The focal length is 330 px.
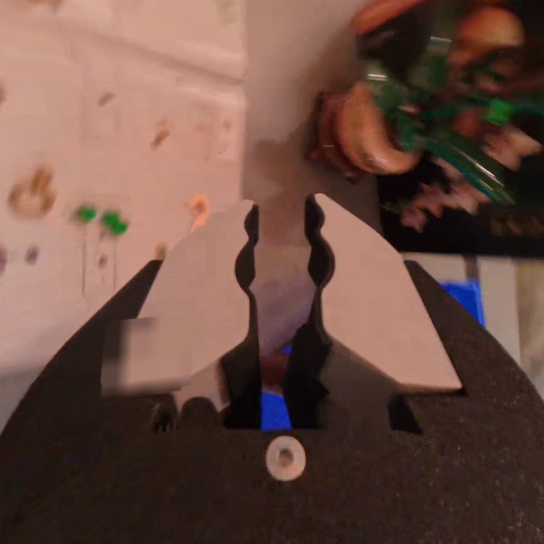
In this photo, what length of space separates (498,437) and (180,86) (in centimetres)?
25.2

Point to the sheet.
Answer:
[63, 48]

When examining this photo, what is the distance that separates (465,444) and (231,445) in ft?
0.125

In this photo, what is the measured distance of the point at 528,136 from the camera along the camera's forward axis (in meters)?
0.229

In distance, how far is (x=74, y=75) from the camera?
7.44 inches

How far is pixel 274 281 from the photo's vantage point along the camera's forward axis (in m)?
0.291

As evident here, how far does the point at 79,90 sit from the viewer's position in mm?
191

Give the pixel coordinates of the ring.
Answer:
[31,193]

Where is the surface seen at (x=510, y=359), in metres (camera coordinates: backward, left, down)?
(-0.069, -0.049, 0.017)

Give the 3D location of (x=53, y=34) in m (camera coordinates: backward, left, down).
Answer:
(-0.180, 0.125, -0.138)

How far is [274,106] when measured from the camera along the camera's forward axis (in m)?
0.269

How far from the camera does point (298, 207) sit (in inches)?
11.69

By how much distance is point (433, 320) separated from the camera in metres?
0.077

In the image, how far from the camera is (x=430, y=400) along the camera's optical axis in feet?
0.208

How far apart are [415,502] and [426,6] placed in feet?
1.174

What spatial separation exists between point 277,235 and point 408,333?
22.0 cm
